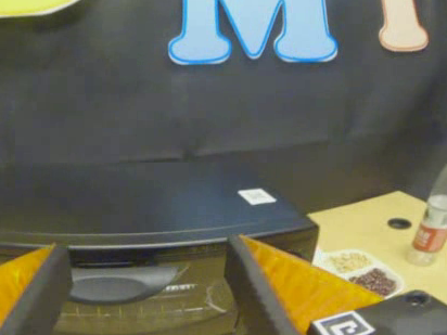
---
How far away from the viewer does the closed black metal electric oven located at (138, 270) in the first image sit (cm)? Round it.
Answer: Roughly 28 centimeters.
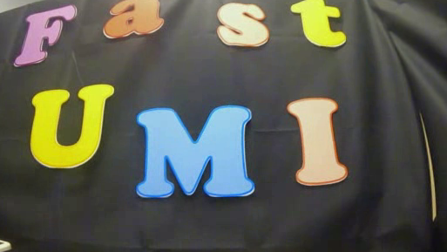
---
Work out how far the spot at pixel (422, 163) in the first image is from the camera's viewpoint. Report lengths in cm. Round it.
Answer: Roughly 86 centimeters.
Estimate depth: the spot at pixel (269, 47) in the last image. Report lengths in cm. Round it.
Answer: The depth is 90 centimeters.
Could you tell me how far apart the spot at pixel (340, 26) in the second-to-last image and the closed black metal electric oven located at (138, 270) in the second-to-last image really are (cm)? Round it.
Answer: It's about 67 centimeters.
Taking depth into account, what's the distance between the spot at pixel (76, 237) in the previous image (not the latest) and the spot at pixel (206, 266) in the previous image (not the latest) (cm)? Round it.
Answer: Best guess: 12 centimeters.
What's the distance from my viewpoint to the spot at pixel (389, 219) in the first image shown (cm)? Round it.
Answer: That's 71 centimeters.
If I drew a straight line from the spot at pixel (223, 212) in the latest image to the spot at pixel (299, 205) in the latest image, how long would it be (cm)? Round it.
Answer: roughly 21 centimeters
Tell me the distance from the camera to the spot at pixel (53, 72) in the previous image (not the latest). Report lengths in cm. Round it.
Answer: Close to 51 centimeters.
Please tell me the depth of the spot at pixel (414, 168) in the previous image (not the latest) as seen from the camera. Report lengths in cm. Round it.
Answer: Roughly 86 centimeters.
